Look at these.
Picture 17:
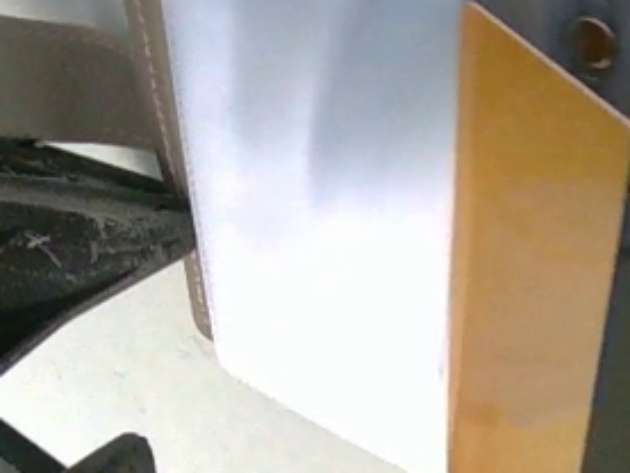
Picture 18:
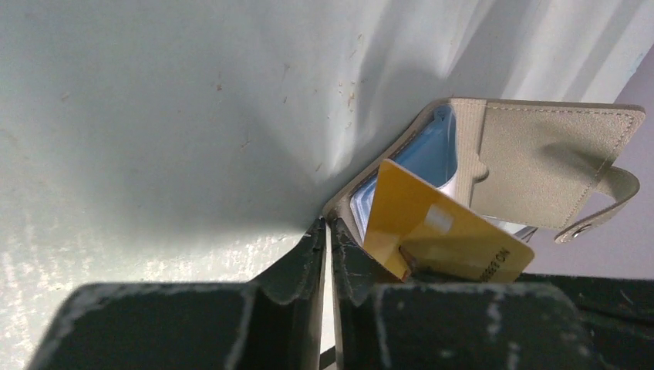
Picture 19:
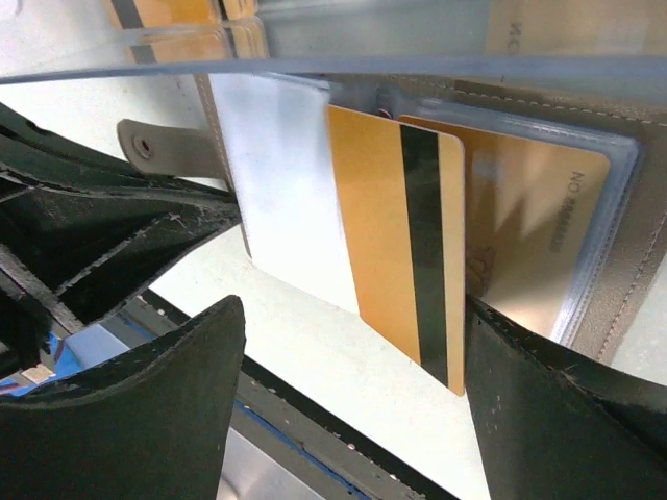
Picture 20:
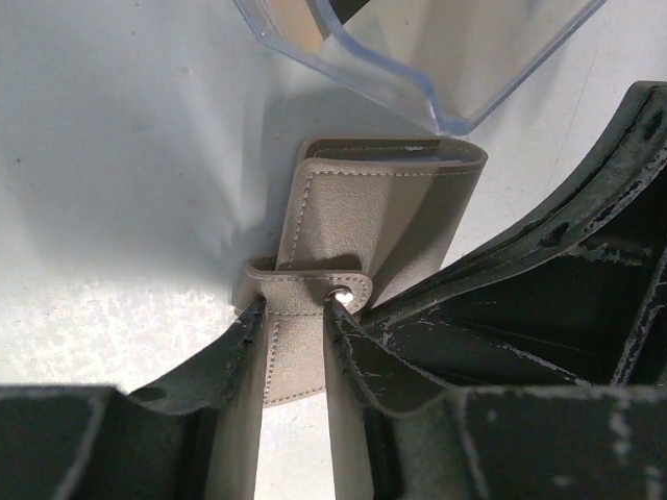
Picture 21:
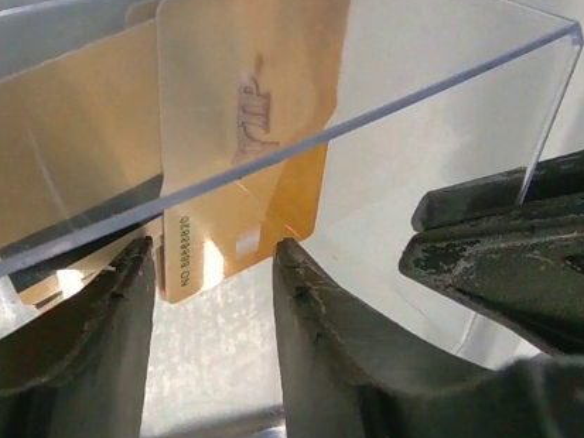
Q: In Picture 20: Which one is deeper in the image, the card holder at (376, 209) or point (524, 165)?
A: point (524, 165)
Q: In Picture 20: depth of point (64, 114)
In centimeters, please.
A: 9.1
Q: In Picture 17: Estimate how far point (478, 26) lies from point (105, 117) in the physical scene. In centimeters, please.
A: 8.9
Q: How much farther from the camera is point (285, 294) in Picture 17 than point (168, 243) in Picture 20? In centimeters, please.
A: 4.5
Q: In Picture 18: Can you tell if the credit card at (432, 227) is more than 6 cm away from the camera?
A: Yes.
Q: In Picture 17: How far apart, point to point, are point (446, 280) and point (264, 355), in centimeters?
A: 5.0
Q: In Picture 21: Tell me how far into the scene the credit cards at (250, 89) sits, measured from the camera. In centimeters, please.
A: 14.0
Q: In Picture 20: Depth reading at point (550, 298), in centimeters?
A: 13.0
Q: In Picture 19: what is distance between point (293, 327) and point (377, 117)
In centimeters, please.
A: 15.4
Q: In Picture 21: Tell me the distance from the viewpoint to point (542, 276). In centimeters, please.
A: 13.8
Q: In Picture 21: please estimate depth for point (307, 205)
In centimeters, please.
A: 18.2
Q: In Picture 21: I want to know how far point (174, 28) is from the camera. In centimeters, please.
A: 12.3
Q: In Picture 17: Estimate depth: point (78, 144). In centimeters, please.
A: 19.3
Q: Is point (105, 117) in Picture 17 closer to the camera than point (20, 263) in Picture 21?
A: No.
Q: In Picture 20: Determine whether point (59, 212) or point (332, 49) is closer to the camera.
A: point (59, 212)
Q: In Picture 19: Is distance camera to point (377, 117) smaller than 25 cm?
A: Yes.
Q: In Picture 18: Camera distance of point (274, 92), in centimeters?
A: 10.0
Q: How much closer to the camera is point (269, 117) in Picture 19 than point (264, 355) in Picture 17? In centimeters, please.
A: 2.8
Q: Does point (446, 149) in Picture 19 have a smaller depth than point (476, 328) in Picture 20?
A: Yes.
